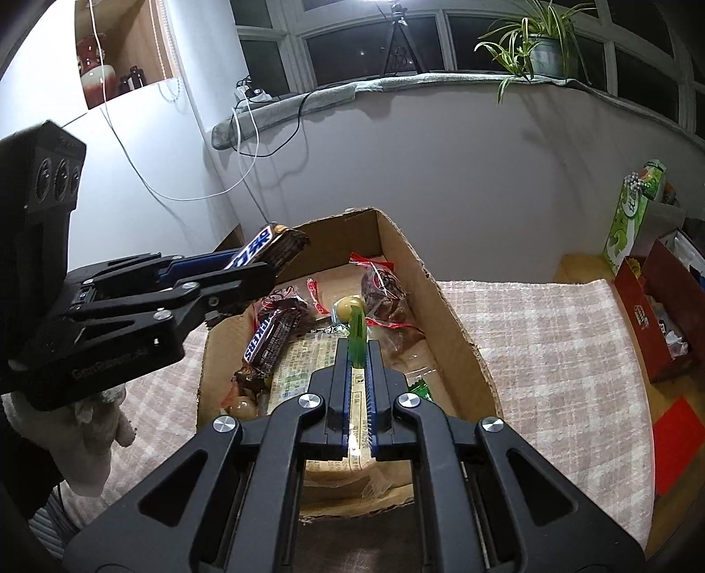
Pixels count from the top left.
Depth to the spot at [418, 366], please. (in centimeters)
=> 20.1cm
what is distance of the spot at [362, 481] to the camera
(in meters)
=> 0.124m
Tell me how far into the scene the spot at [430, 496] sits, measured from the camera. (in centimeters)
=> 4.3cm
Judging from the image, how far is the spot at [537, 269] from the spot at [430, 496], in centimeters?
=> 77.1cm
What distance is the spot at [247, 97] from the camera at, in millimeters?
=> 670mm
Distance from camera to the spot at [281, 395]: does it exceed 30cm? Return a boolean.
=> false
